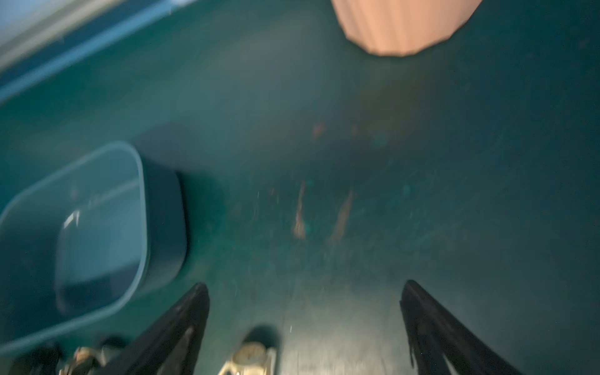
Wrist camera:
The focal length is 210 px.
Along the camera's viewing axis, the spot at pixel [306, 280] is 0.212 metres out.
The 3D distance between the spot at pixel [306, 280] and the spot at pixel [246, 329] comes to 0.080 metres.
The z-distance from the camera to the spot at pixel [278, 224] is 0.233 metres.
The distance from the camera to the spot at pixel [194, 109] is 0.303 metres.
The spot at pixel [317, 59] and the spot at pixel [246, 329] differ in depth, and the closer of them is the spot at pixel [246, 329].
